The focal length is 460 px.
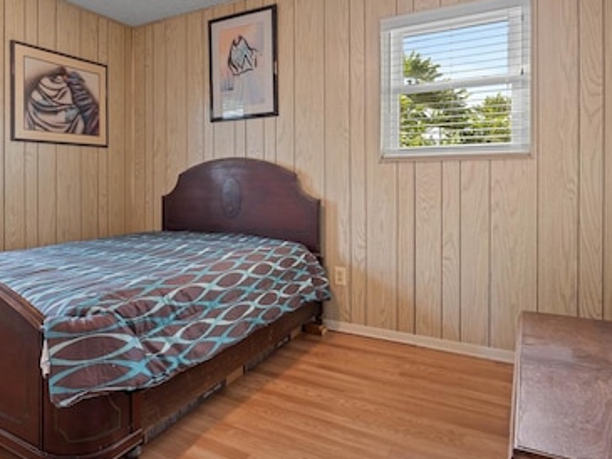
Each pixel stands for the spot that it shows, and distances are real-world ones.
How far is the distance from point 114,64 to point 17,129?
116 cm

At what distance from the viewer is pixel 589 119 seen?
267 cm

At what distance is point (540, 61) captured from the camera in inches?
107

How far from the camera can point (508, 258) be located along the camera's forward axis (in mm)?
2867

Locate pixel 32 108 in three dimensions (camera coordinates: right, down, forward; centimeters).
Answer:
(-204, -91, 305)

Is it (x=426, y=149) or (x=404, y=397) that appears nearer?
(x=404, y=397)

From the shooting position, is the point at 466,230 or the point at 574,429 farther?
the point at 466,230

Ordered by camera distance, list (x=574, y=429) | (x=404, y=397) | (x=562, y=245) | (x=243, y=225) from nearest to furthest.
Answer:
(x=574, y=429) → (x=404, y=397) → (x=562, y=245) → (x=243, y=225)

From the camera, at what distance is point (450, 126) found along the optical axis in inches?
116

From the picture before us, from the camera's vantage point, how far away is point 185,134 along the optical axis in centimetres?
374

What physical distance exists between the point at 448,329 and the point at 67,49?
3.42 metres

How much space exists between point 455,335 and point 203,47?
111 inches

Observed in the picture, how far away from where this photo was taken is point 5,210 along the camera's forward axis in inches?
116

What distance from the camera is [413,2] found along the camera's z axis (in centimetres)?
294

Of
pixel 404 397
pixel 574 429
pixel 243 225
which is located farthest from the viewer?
pixel 243 225

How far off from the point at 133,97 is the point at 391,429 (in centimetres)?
341

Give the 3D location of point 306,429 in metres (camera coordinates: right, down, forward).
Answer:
(-0.02, 0.82, 1.98)

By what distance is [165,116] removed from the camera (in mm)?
3816

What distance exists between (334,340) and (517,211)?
133cm

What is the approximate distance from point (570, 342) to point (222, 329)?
51.4 inches

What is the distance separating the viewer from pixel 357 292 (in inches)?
127

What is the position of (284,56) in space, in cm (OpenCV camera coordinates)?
(-18, -130, 332)

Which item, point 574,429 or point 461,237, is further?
point 461,237
